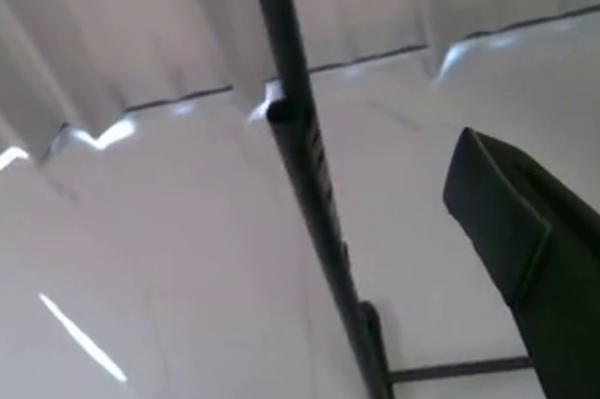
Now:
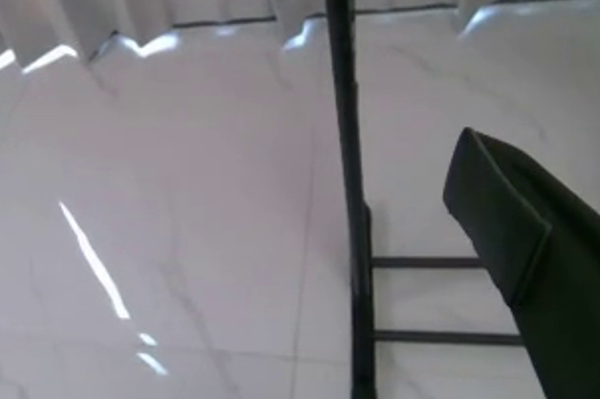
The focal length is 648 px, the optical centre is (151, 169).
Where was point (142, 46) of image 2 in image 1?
[96, 138]
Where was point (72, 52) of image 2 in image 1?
[23, 154]
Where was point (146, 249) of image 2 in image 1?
[133, 385]
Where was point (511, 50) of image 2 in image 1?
[494, 90]
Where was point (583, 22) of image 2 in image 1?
[565, 47]
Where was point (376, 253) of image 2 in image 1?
[392, 367]
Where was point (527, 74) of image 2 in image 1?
[517, 116]
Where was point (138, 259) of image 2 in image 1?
out of view
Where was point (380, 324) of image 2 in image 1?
out of view
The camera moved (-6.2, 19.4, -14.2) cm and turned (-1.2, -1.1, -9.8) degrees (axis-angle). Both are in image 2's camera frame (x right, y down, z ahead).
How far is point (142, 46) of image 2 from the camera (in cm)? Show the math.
Match in image 1: (96, 138)
Lens distortion: small
Corrected for the turn = (96, 138) rotated by (1.2, 1.1, 9.8) degrees = (116, 117)
Disparity in y = 117 − 46 = 71 px
Pixels from centre = 117 − 169 = -52 px
Depth = (focal length × move down − pixels from centre × move ahead) / disparity = (648 × 19.4 − (-52) × (-14.2)) / 71 = (12571.2 − 738.4) / 71 = 11832.8 / 71 = 166.7 cm
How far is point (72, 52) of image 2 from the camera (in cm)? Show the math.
Match in image 1: (23, 154)
Lens distortion: small
Corrected for the turn = (23, 154) rotated by (1.2, 1.1, 9.8) degrees = (41, 120)
Disparity in y = 120 − 52 = 68 px
Pixels from centre = 120 − 169 = -49 px
Depth = (focal length × move down − pixels from centre × move ahead) / disparity = (648 × 19.4 − (-49) × (-14.2)) / 68 = (12571.2 − 695.8) / 68 = 11875.4 / 68 = 174.6 cm
